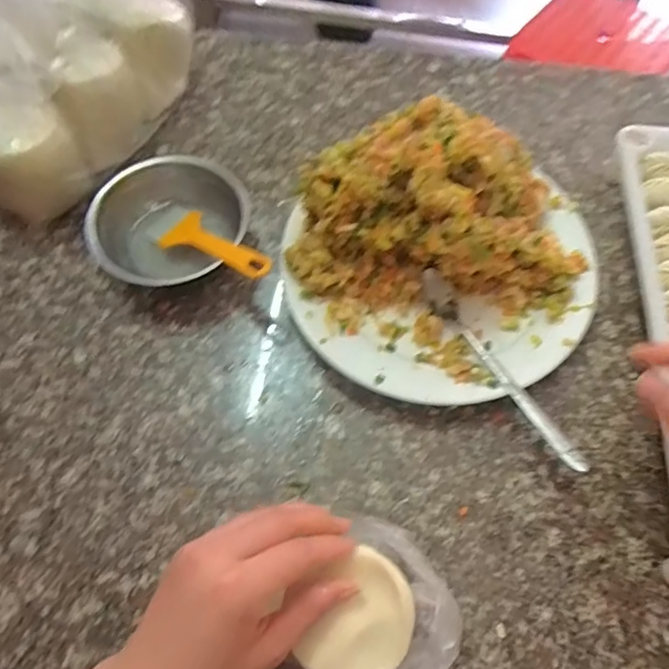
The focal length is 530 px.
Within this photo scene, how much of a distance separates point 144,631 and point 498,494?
23.9cm

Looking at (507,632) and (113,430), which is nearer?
(507,632)

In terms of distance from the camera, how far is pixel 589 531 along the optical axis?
1.131 ft

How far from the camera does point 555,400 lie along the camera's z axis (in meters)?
0.392

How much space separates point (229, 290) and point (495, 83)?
0.342m

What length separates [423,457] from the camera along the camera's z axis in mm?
378

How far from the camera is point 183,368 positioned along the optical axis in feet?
1.391

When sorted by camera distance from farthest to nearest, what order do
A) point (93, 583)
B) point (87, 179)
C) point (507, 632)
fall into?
point (87, 179) → point (93, 583) → point (507, 632)

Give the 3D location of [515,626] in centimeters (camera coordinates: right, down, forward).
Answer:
(11.9, 19.2, 31.9)

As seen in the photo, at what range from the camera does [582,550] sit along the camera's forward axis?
13.35 inches

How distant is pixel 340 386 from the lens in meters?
0.409

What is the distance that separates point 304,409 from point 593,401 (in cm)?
22.3

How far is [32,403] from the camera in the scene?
41.7 cm

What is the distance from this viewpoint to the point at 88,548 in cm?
36.3

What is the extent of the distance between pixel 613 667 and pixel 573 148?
0.444 m

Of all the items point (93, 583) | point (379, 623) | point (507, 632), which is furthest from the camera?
point (93, 583)

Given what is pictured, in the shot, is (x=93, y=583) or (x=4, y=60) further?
(x=4, y=60)

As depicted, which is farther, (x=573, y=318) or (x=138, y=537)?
(x=573, y=318)

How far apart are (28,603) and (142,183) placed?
0.320 metres

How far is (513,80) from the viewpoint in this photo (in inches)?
21.84

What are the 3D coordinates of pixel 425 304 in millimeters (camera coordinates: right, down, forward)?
(74, -22, 422)

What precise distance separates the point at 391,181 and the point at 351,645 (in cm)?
29.8

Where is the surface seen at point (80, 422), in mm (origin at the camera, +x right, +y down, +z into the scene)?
(-188, 68, 408)
